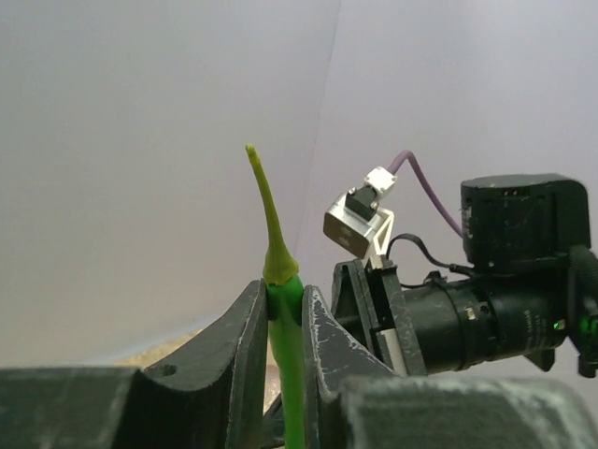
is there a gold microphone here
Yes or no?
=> No
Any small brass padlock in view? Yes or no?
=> No
